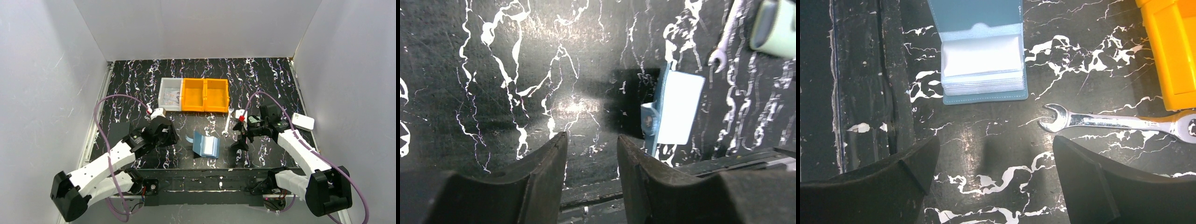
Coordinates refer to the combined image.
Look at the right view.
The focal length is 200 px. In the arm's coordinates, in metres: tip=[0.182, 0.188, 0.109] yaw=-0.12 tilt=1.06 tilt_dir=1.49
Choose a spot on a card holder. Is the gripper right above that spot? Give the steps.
Card holder: at (980, 51)
Spot straight below the gripper: (997, 143)
Error right in the image: about -0.017 m
Error up in the image: about 0.108 m
Image right, in the arm's axes = (cos(yaw), sin(yaw)) = (cos(-0.12), sin(-0.12)) = (0.993, -0.120)
Image up, in the arm's axes = (-sin(yaw), cos(yaw)) = (0.120, 0.993)
Move = error right * image right + error up * image up = -0.017 * (0.993, -0.120) + 0.108 * (0.120, 0.993) = (-0.004, 0.109) m
Target = tip + move = (0.182, 0.188) + (-0.004, 0.109) = (0.178, 0.297) m
Distance to move = sqrt((-0.004)^2 + 0.109^2) = 0.109 m
Lined up (within 0.02 m)? 0.109 >= 0.02, so no
